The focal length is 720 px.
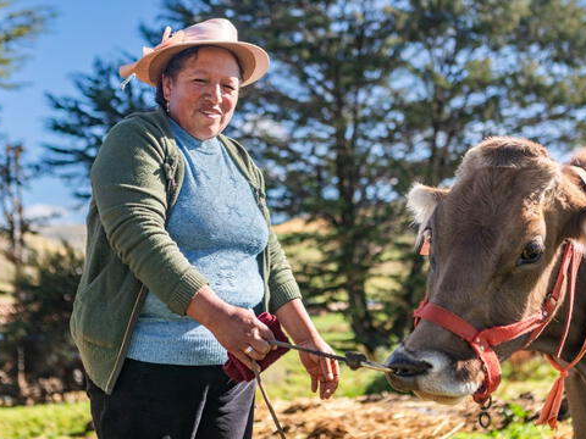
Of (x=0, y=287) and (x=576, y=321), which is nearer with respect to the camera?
(x=576, y=321)

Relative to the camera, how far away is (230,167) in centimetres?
274

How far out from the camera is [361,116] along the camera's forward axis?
17.9 m

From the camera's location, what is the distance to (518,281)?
2.64 meters

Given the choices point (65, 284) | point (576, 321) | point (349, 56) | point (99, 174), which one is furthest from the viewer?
point (349, 56)

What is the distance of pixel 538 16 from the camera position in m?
19.0

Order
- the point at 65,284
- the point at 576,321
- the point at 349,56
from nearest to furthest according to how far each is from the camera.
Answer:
the point at 576,321 → the point at 65,284 → the point at 349,56

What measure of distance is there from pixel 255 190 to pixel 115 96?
52.4ft

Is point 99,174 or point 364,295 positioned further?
point 364,295

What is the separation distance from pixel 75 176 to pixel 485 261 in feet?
55.9

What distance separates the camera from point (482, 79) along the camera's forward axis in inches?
691

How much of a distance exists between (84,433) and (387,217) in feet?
29.5

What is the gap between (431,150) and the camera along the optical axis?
18271 mm

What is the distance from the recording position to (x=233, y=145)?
290 centimetres

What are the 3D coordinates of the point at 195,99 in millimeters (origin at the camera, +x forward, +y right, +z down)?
(2594, -346, -429)

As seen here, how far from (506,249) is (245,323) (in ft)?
3.38

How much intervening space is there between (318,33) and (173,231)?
16.3 m

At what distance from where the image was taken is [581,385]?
361cm

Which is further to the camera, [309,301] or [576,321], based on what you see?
[309,301]

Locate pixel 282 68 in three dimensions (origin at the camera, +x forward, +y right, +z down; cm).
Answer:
(1849, -26, -385)

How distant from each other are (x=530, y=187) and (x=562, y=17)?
60.4 feet

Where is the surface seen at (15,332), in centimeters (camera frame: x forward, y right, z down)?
(1455, -551, 224)

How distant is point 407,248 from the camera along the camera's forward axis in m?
17.1
